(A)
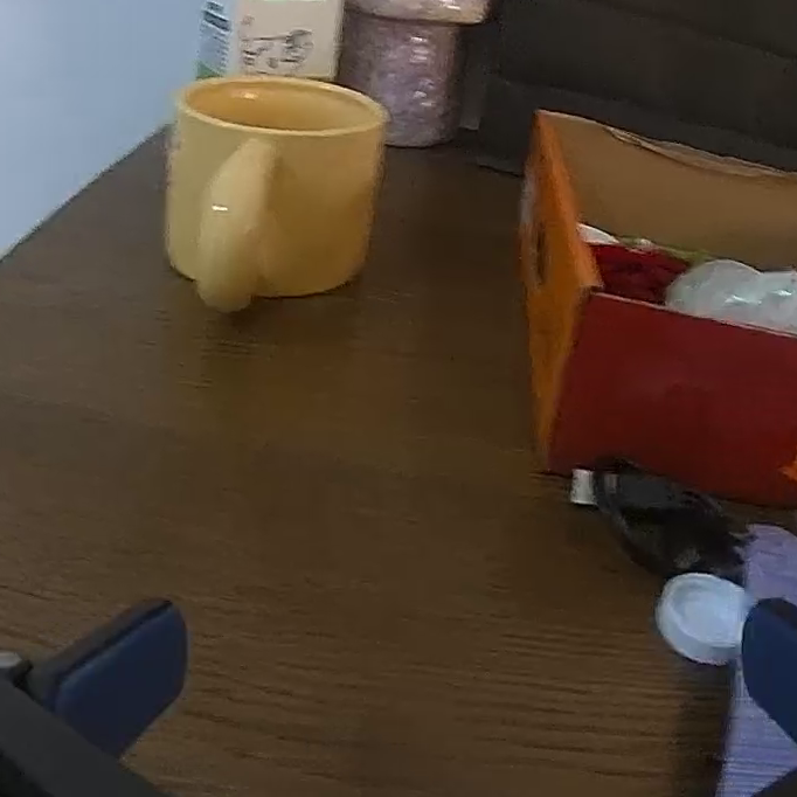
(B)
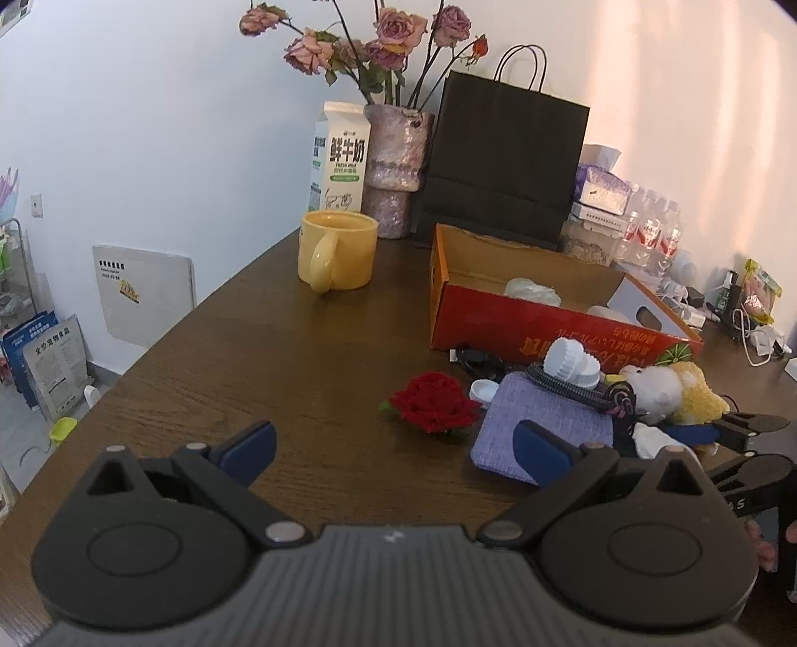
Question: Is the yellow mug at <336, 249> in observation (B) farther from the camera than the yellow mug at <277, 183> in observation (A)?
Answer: Yep.

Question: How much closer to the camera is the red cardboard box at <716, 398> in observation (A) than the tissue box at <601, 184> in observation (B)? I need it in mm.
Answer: 256

